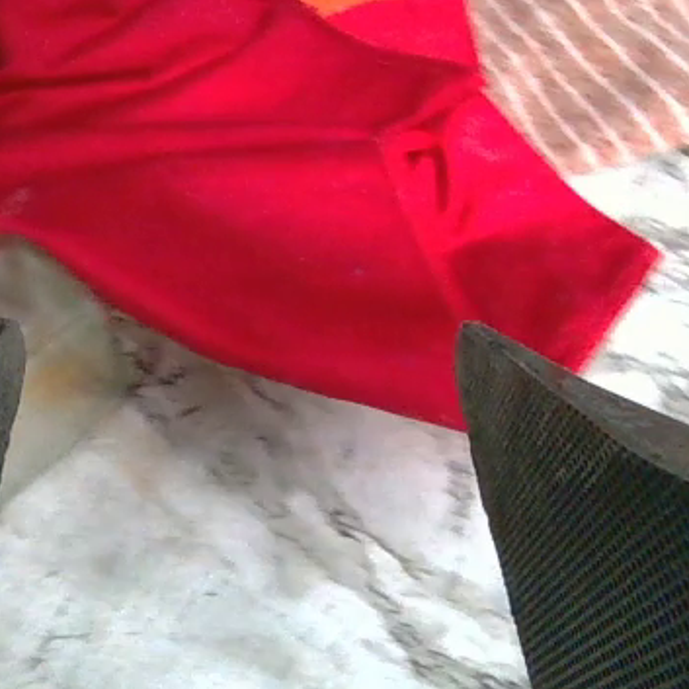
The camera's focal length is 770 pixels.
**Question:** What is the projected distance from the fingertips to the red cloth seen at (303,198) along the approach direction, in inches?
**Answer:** 3.5 inches

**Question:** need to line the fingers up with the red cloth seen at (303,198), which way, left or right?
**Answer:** right

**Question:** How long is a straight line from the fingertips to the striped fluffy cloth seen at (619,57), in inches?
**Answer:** 10.4 inches

